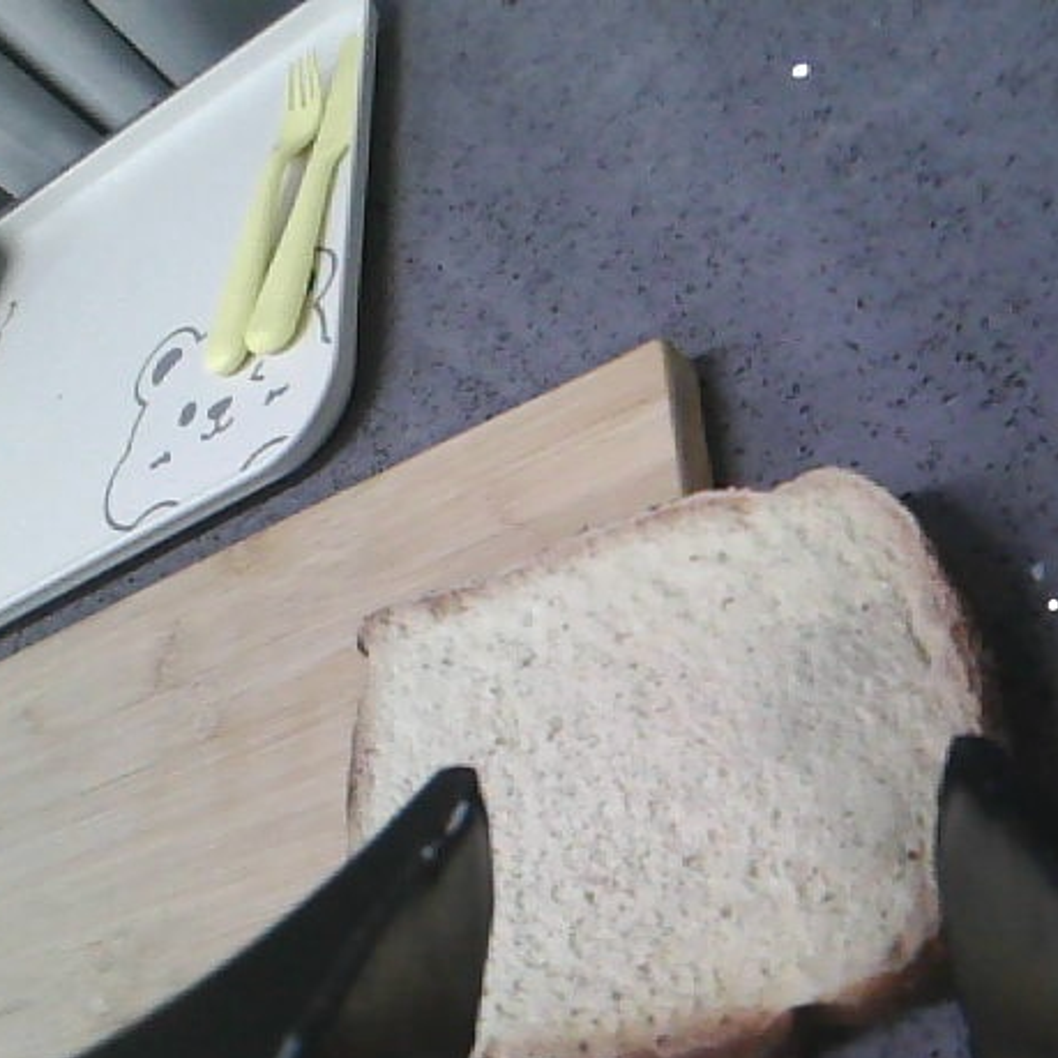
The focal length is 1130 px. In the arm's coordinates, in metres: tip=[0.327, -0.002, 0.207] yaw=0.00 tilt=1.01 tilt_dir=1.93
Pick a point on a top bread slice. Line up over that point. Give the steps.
Top bread slice: at (704, 704)
Where the gripper would land: (1028, 991)
Offset right in the image ≈ -0.042 m
Offset up in the image ≈ 0.049 m
Image right, in the arm's axes = (cos(yaw), sin(yaw)) = (cos(0.00), sin(0.00)) = (1.000, 0.000)
Image up, in the arm's axes = (-sin(yaw), cos(yaw)) = (0.000, 1.000)
Move = offset right × image right + offset up × image up = -0.042 × (1.000, 0.000) + 0.049 × (0.000, 1.000) = (-0.042, 0.049) m
Target = tip + move = (0.327, -0.002) + (-0.042, 0.049) = (0.285, 0.047) m
Distance to move = √((-0.042)² + 0.049²) = 0.065 m
Already lined up (within 0.02 m)? 0.065 ≥ 0.02, so no
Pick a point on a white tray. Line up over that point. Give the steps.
White tray: at (111, 443)
Where the gripper would land: (1028, 991)
Offset right in the image ≈ -0.316 m
Offset up in the image ≈ 0.226 m
Image right, in the arm's axes = (cos(yaw), sin(yaw)) = (cos(0.00), sin(0.00)) = (1.000, 0.000)
Image up, in the arm's axes = (-sin(yaw), cos(yaw)) = (0.000, 1.000)
Move = offset right × image right + offset up × image up = -0.316 × (1.000, 0.000) + 0.226 × (0.000, 1.000) = (-0.316, 0.226) m
Target = tip + move = (0.327, -0.002) + (-0.316, 0.226) = (0.011, 0.224) m
Distance to move = √((-0.316)² + 0.226²) = 0.388 m
Already lined up (within 0.02 m)? 0.388 ≥ 0.02, so no
